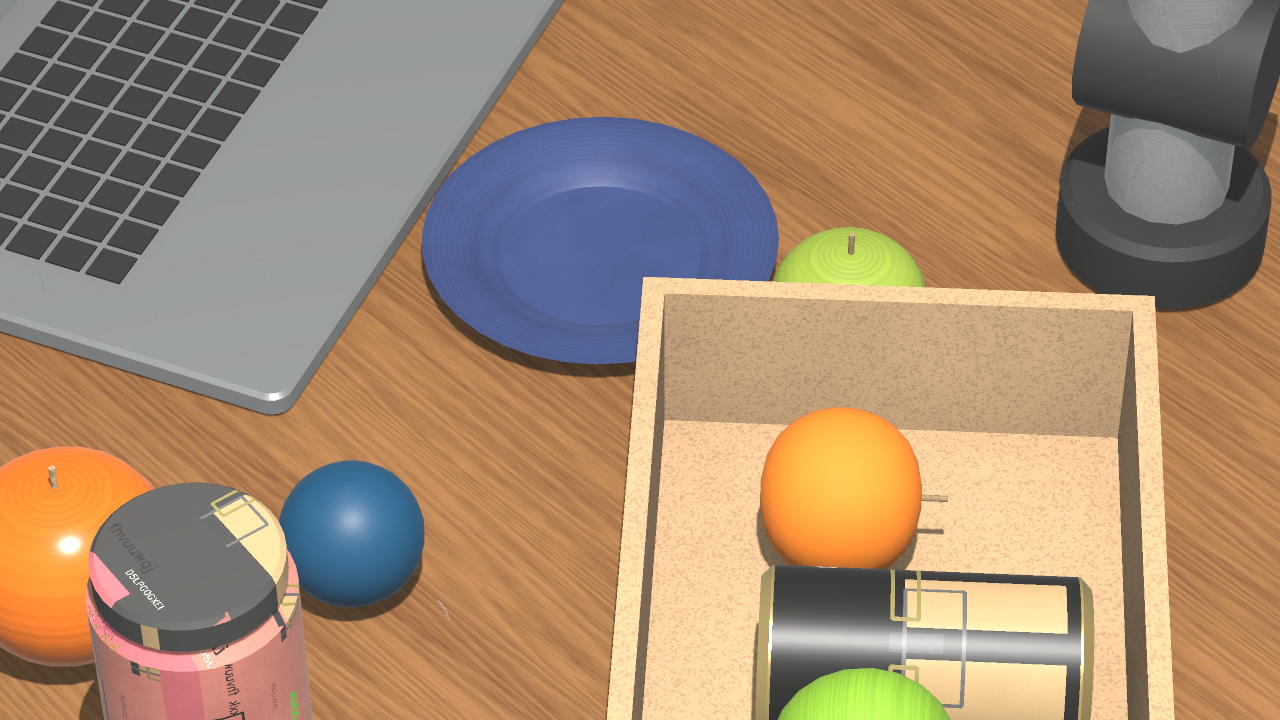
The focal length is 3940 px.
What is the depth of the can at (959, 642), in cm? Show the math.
Actual size ≈ 12.1 cm
Edge pixels: (758, 642), (1093, 642)
Size in the image = 1093 − 758 = 335 px
Depth = focal length × actual size / size in the image = 3940 × 12.1 / 335 = 142.3 cm
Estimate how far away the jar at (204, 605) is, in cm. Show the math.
Actual size ≈ 7.2 cm
Edge pixels: (88, 617), (299, 596)
Size in the image = √((299 − 88)² + (617 − 596)²) = 212 px
Depth = focal length × actual size / size in the image = 3940 × 7.2 / 212 = 133.8 cm
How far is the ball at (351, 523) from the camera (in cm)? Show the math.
Actual size ≈ 5.6 cm
Edge pixels: (331, 463), (378, 601)
Size in the image = √((378 − 331)² + (601 − 463)²) = 146 px
Depth = focal length × actual size / size in the image = 3940 × 5.6 / 146 = 151.1 cm
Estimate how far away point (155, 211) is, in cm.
166.6
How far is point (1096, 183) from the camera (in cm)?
164.3
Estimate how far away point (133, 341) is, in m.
1.613
